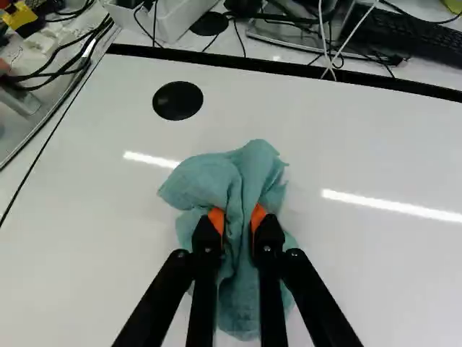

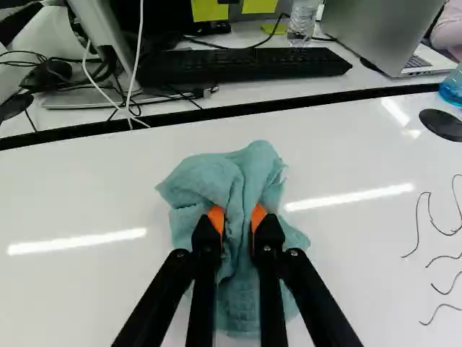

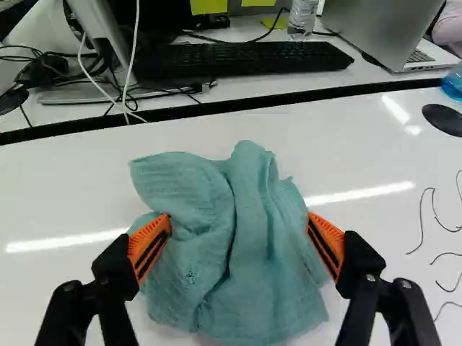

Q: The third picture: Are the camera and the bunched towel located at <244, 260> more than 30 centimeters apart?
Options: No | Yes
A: No
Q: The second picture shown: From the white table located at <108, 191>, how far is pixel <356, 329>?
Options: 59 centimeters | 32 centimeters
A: 32 centimeters
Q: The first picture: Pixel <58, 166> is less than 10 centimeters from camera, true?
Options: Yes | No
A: No
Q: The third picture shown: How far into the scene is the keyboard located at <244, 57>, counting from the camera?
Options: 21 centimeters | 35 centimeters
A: 35 centimeters
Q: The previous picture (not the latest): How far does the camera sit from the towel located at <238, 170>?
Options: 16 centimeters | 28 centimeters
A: 16 centimeters
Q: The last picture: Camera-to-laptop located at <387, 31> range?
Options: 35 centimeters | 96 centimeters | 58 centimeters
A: 35 centimeters
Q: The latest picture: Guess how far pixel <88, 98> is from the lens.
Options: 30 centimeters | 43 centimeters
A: 30 centimeters
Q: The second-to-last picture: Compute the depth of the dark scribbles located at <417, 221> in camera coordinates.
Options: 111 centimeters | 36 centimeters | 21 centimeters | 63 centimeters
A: 21 centimeters
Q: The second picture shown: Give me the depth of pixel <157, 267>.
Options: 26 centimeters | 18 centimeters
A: 18 centimeters
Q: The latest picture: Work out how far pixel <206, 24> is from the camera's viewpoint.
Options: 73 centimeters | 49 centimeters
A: 49 centimeters
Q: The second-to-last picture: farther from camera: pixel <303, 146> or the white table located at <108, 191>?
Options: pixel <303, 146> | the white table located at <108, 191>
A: pixel <303, 146>
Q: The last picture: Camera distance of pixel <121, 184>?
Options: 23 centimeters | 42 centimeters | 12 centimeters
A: 23 centimeters
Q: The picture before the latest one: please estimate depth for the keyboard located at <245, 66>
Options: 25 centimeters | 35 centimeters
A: 35 centimeters
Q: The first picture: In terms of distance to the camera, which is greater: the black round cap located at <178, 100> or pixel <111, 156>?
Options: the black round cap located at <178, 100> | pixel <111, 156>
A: the black round cap located at <178, 100>
